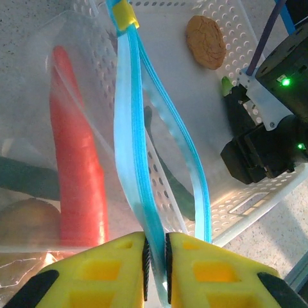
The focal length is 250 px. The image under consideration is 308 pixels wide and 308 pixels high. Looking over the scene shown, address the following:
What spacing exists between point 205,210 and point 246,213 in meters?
0.195

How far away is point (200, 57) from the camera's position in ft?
1.300

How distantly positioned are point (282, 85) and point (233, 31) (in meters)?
0.247

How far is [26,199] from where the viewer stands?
253 mm

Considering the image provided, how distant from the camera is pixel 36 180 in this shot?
26.4 cm

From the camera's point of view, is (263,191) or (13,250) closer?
(13,250)

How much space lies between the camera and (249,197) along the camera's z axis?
0.346 metres

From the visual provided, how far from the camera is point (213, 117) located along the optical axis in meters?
0.411

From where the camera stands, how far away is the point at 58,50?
0.991 ft

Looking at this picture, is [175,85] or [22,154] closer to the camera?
[22,154]

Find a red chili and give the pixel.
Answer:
(80, 174)

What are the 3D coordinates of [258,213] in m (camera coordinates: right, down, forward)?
(0.126, 0.073, 0.301)

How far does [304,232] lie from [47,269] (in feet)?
1.735

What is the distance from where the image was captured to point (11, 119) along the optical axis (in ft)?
0.867

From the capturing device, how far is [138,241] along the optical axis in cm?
8.1

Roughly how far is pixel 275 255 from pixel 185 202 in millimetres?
209

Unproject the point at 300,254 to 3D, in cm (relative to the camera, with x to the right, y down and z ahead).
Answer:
(26.9, 18.4, 45.3)

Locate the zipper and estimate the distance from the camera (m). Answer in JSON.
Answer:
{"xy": [132, 128], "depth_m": 0.089}

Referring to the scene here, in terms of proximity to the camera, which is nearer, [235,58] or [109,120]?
[109,120]
